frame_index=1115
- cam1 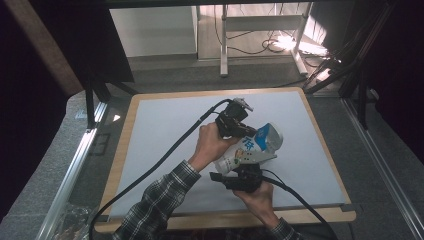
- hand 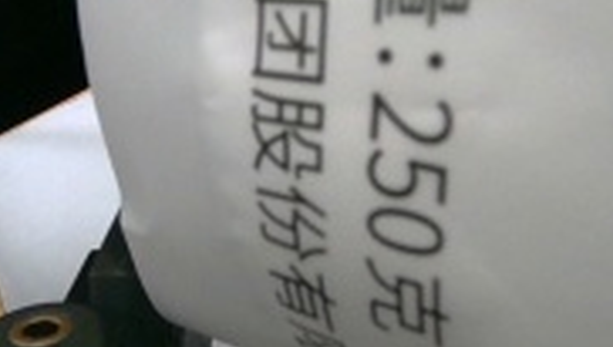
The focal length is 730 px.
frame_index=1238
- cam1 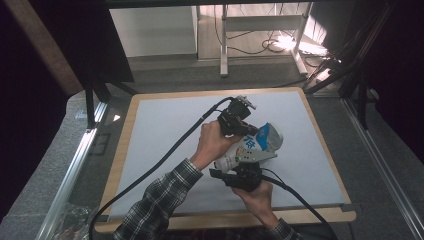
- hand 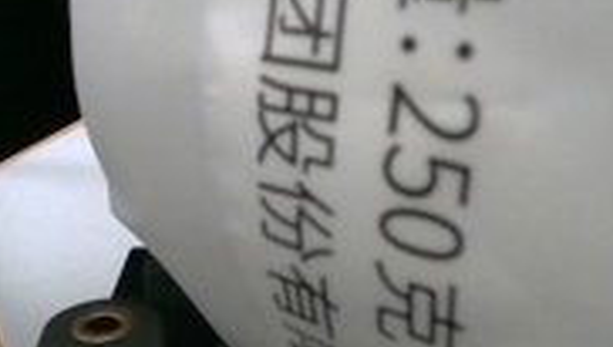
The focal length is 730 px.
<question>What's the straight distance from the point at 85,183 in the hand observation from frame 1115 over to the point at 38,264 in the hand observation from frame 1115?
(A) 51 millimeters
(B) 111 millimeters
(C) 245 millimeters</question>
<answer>A</answer>
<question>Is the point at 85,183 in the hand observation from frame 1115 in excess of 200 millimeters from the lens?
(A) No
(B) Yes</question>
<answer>B</answer>
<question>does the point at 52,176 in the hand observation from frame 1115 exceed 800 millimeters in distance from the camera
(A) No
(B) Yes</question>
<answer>A</answer>
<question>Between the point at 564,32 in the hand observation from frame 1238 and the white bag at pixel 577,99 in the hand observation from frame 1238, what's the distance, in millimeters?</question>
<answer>5 millimeters.</answer>
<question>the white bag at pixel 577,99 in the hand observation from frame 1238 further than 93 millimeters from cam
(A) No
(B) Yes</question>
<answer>A</answer>
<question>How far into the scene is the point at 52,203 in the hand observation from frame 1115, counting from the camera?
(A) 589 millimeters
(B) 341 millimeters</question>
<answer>B</answer>
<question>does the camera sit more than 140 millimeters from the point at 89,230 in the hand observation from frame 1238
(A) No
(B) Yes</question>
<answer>B</answer>
